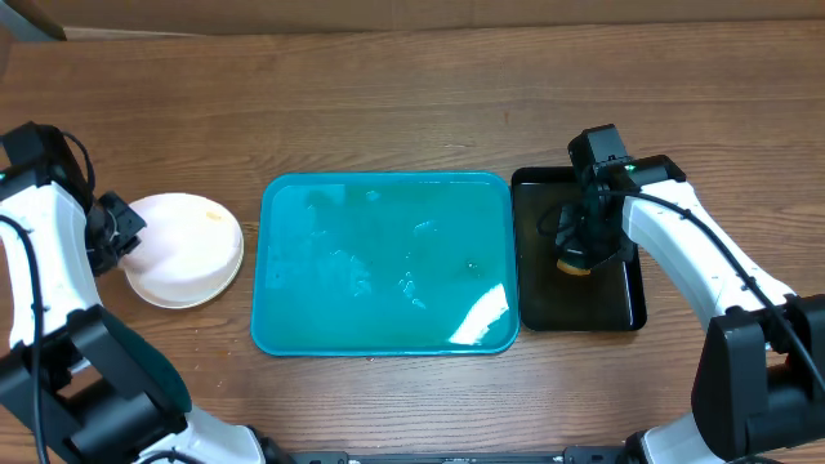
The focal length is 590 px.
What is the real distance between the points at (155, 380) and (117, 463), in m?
0.083
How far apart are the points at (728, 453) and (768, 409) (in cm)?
4.8
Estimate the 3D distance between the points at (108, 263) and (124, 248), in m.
0.027
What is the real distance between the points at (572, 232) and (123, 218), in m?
0.579
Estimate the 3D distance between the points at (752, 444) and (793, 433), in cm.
3.3
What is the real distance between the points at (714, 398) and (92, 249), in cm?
67.1
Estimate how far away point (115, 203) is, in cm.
74.6
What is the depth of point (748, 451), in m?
0.446
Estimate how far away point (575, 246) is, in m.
0.774
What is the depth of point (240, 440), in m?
0.661
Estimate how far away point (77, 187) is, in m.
0.590
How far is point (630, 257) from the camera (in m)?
0.764
